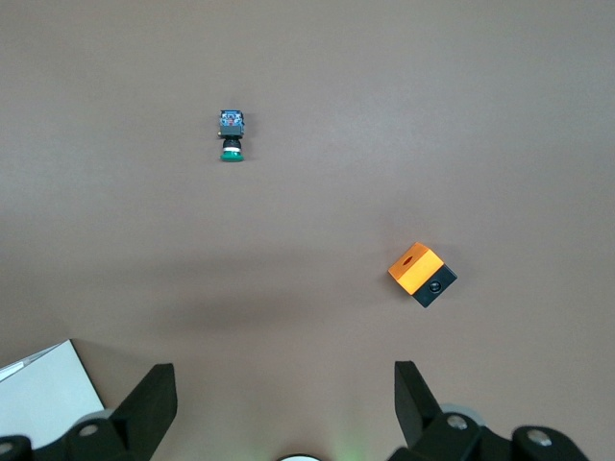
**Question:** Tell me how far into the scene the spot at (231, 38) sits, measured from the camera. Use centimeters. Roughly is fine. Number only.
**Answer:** 61

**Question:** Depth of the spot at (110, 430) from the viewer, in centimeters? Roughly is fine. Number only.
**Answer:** 10

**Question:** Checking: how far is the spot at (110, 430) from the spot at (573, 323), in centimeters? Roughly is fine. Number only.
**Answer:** 78

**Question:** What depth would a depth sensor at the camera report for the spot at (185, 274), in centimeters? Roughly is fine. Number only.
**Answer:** 66

